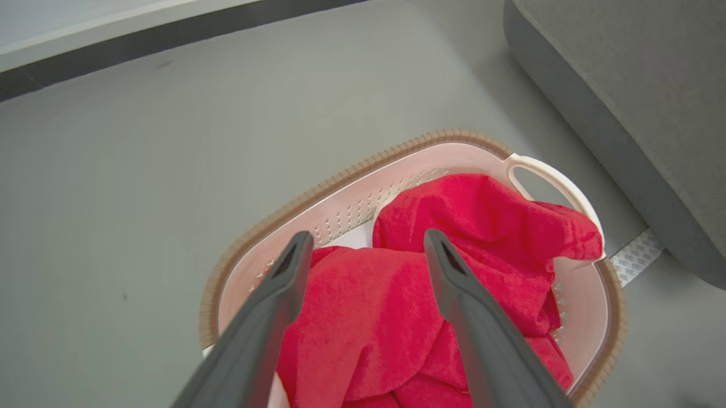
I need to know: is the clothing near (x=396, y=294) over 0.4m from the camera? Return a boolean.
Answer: False
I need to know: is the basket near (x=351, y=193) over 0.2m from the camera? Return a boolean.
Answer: True
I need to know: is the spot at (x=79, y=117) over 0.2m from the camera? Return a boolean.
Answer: True
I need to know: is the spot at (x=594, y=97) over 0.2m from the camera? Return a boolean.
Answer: True
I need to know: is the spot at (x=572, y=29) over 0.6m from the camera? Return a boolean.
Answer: False
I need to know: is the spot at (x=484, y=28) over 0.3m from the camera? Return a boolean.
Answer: True
